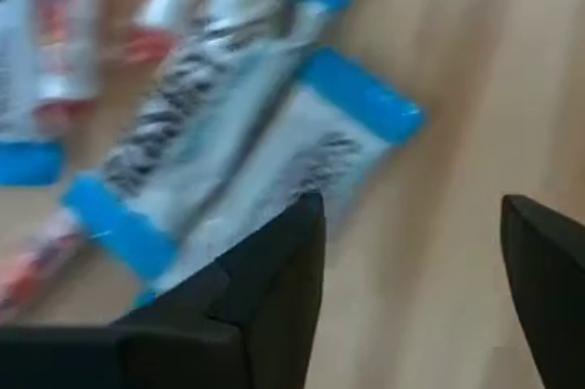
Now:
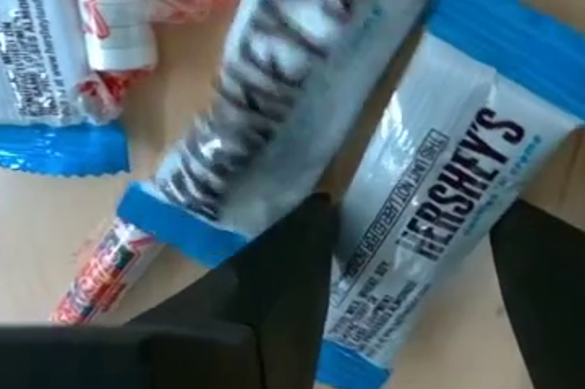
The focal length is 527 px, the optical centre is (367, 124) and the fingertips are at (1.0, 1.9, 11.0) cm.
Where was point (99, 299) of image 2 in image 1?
[15, 291]
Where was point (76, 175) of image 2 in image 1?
[13, 183]
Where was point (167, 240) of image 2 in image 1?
[91, 231]
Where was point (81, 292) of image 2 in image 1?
[1, 285]
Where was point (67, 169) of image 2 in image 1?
[8, 176]
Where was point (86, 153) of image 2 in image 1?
[27, 164]
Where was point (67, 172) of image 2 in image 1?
[7, 180]
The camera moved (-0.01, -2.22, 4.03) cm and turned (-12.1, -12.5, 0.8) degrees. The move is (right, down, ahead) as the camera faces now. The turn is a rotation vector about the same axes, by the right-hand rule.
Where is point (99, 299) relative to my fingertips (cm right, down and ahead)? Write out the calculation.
In image 1: (15, 291)
Lens distortion: small
Without the rotation = (15, 291) rotated by (12.1, 12.5, -0.8) degrees = (174, 167)
Parallax in y = 167 - 299 = -132 px
Pixels from centre = 167 - 124 = 43 px
Depth = (focal length * move down - pixels from centre * move ahead) / parallax = (527 * (-2.22) - 43 * 4.03) / (-132) = (-1169.94 - 173.29) / (-132) = -1343.23 / (-132) = 10.2 cm
Right of the camera = (x - centre x) * depth / focal length = (99 - 367) * 10.2 / 527 = -5.2 cm
Down from the camera = (y - centre y) * depth / focal length = (299 - 124) * 10.2 / 527 = 3.4 cm
Offset = (right, down, depth) - fingertips = (-5.2, 3.4, 10.2) - (1.0, 1.9, 11.0) = (-6.2, 1.5, -0.8) cm
Would closing now pinch that exact spot? no
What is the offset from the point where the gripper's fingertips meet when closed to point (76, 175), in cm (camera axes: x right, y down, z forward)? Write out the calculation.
In image 1: (13, 183)
Lens distortion: small
Without the rotation = (13, 183) rotated by (12.1, 12.5, -0.8) degrees = (161, 74)
Parallax in y = 74 - 175 = -101 px
Pixels from centre = 74 - 124 = -50 px
Depth = (focal length * move down - pixels from centre * move ahead) / parallax = (527 * (-2.22) - (-50) * 4.03) / (-101) = (-1169.94 - (-201.5)) / (-101) = -968.44 / (-101) = 9.6 cm
Right of the camera = (x - centre x) * depth / focal length = (76 - 367) * 9.6 / 527 = -5.3 cm
Down from the camera = (y - centre y) * depth / focal length = (175 - 124) * 9.6 / 527 = 0.9 cm
Offset = (right, down, depth) - fingertips = (-5.3, 0.9, 9.6) - (1.0, 1.9, 11.0) = (-6.3, -1.0, -1.4) cm
Would closing now pinch that exact spot? no
